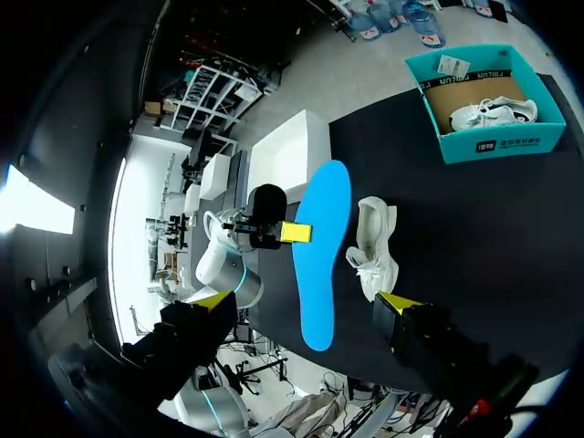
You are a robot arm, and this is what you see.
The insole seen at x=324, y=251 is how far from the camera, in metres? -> 0.226 metres
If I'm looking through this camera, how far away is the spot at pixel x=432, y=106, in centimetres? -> 41.0 centimetres
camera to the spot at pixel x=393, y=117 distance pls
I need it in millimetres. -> 519 millimetres
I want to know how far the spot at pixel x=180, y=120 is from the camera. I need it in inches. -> 140.6 inches
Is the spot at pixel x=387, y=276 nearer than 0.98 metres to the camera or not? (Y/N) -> Y
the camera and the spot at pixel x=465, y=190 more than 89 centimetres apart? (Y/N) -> N
